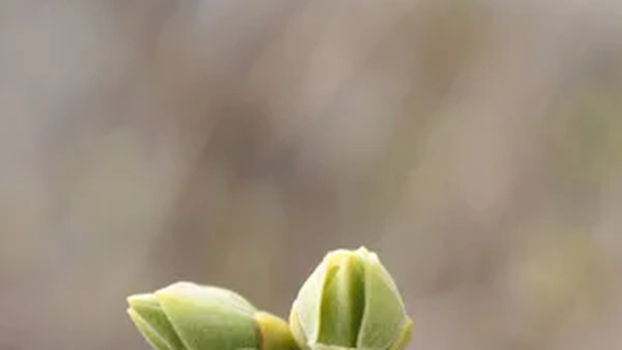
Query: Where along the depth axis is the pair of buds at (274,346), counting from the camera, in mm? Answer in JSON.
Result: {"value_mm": 115}
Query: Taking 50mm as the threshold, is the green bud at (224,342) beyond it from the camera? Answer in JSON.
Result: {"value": true}
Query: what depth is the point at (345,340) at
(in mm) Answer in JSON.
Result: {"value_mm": 110}
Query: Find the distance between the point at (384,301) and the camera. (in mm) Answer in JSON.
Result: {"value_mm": 110}
